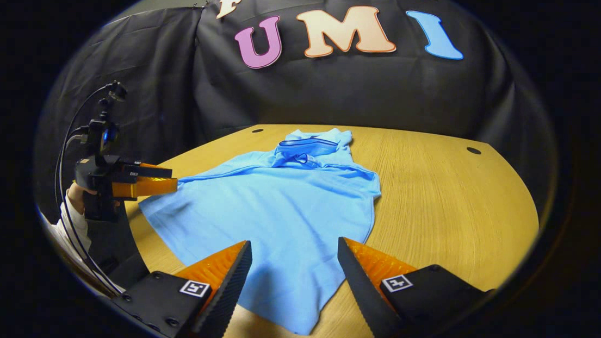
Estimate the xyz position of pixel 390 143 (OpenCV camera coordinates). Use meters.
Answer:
(0.263, -0.083, 0.453)

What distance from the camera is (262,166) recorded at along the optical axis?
349 millimetres

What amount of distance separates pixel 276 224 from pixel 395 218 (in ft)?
0.527

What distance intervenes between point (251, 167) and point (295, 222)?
18.2 centimetres

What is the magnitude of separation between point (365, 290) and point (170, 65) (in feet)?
3.803

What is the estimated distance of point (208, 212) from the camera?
0.790ft

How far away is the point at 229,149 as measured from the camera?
52.3 centimetres

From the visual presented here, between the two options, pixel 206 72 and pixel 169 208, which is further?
pixel 206 72

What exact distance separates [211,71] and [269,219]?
0.999 metres

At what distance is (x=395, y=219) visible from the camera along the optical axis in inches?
7.78

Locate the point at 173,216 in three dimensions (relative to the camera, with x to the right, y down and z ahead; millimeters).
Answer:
(-216, 92, 229)

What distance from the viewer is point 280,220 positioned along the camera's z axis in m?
0.223

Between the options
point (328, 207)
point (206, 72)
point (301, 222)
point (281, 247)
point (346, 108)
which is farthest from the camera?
point (206, 72)

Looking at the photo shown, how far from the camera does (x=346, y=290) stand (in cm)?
12.1

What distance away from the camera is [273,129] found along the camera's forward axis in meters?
0.711

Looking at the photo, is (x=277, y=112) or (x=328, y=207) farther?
(x=277, y=112)

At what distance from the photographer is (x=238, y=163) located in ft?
1.259

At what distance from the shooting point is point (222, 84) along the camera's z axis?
781 millimetres

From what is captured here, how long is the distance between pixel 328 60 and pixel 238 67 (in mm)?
455

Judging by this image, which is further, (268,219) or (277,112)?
(277,112)

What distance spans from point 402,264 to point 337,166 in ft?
0.830

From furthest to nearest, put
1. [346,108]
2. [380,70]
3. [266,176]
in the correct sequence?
1. [346,108]
2. [380,70]
3. [266,176]

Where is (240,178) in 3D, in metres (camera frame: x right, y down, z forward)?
(-0.121, 0.022, 0.335)
